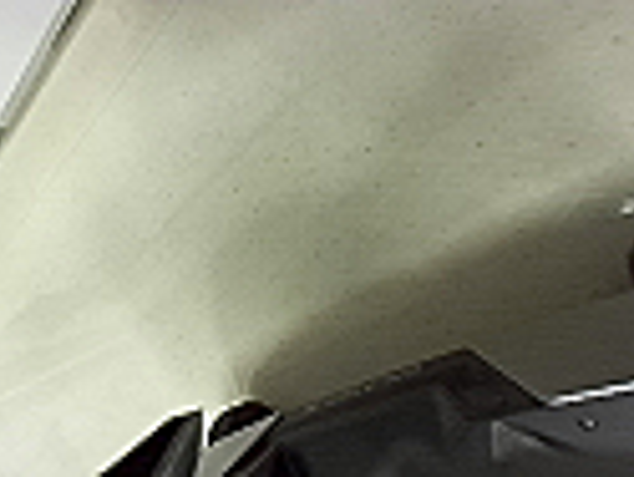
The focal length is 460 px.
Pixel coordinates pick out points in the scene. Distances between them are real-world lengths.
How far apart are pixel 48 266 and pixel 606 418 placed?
1008 millimetres

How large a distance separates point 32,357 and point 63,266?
289 mm

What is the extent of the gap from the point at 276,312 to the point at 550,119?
0.446 m

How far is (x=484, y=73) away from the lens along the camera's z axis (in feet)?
1.766

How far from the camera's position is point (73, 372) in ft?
3.210

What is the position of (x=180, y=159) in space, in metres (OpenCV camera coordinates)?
(-0.228, -0.131, 0.746)

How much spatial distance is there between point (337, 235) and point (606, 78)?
35.0 cm

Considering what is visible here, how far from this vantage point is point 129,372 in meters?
0.893

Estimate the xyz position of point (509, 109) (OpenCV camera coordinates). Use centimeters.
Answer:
(21.6, -14.7, 53.4)

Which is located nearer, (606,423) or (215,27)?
(606,423)

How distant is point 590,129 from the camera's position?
50.4cm

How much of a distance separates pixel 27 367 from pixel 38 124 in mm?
589

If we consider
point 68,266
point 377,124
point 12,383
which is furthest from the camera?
point 12,383

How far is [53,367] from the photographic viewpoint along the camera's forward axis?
3.312 feet

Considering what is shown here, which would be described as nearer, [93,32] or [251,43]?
[251,43]

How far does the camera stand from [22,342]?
1.051 m

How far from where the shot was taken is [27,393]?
1081 millimetres

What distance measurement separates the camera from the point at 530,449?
1.018 ft

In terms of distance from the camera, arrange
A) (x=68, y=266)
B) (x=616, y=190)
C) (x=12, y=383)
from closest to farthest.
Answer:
(x=616, y=190)
(x=68, y=266)
(x=12, y=383)

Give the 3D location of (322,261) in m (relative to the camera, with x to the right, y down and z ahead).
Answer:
(0.007, 0.033, 0.667)

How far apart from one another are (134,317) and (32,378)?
1.417 ft

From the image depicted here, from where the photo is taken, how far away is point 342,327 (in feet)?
2.199
